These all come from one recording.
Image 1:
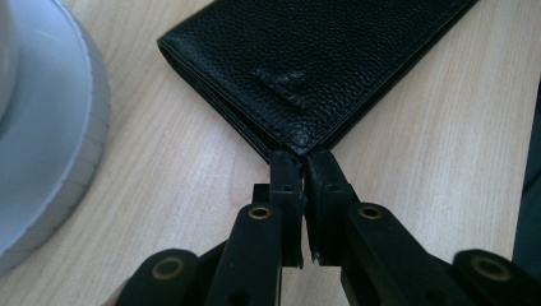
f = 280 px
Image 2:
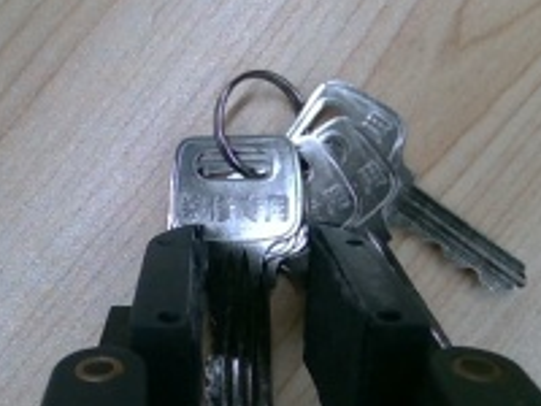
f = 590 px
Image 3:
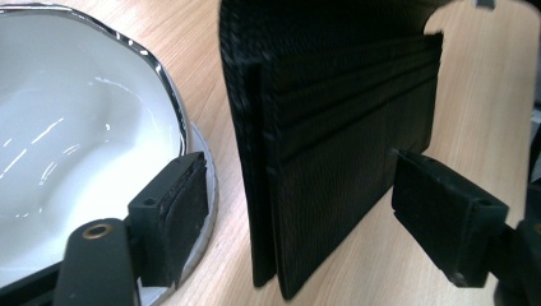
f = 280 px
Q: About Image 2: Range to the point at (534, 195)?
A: Looks like 4.7 in.
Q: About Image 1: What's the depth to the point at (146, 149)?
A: Looks like 5.2 in.
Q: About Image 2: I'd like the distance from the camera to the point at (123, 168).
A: The depth is 4.4 in.
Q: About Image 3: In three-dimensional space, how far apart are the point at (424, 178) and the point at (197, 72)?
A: Estimated: 8.5 in.
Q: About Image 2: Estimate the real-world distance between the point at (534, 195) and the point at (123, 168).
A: They're about 3.1 in apart.
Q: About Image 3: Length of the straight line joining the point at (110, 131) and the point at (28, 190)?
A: Roughly 2.2 in.
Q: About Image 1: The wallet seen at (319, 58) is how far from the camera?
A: It's roughly 4.6 in from the lens.
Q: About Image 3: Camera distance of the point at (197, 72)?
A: Roughly 9.7 in.
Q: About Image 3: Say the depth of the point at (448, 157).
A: Depth: 8.9 in.
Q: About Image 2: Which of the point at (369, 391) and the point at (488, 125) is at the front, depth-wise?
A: It looks like the point at (369, 391) is nearer.
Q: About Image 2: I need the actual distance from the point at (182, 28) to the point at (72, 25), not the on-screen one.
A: The distance is about 0.9 in.
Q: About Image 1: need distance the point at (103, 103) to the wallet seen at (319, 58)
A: Straight line: 4.0 in.
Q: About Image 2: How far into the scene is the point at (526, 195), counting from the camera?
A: 4.7 in or so.
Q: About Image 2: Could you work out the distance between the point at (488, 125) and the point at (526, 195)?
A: It's about 0.6 in.
